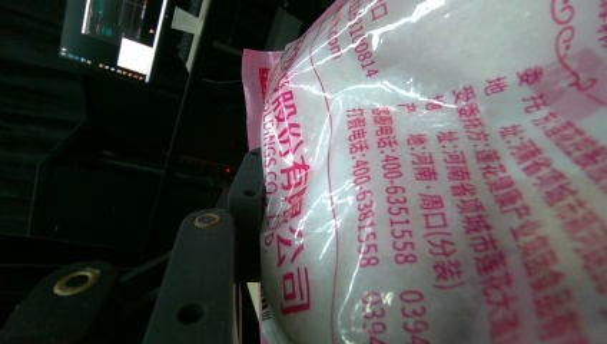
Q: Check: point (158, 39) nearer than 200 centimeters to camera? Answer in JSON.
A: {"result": true}
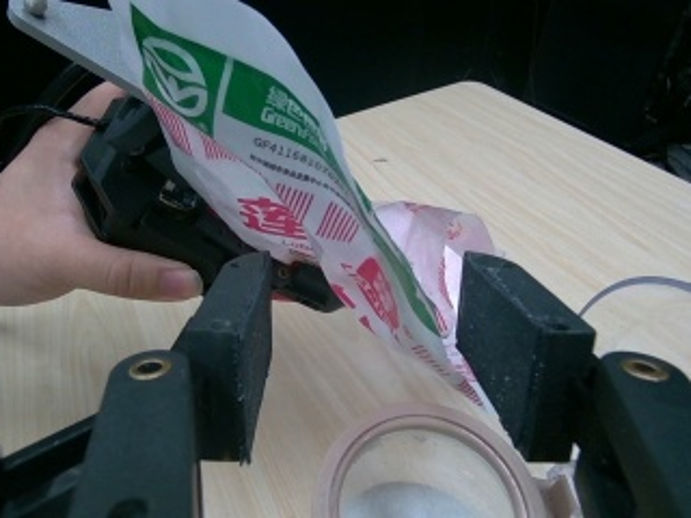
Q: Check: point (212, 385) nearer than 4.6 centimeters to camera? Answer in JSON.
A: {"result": false}
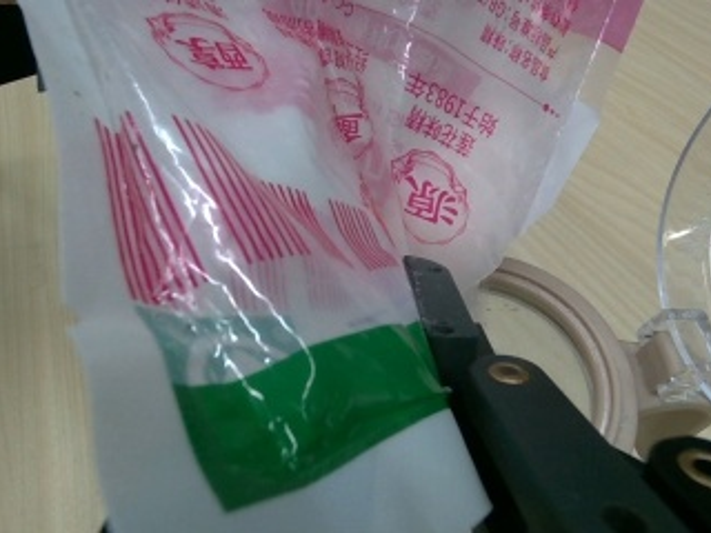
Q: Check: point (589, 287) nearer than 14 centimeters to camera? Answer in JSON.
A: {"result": false}
